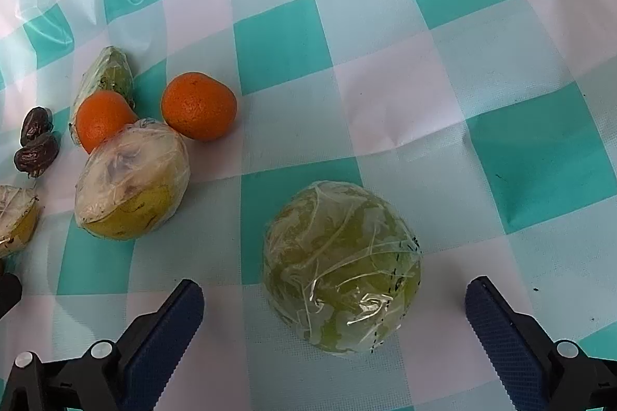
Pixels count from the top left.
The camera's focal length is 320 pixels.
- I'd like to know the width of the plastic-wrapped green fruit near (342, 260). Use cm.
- I'd say 5.4 cm.
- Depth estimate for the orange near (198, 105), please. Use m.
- Roughly 0.138 m from the viewpoint.
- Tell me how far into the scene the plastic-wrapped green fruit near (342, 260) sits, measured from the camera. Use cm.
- The camera is 9.2 cm from the plastic-wrapped green fruit near (342, 260).
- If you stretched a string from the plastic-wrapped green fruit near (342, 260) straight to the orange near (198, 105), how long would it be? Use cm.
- Approximately 10.2 cm.
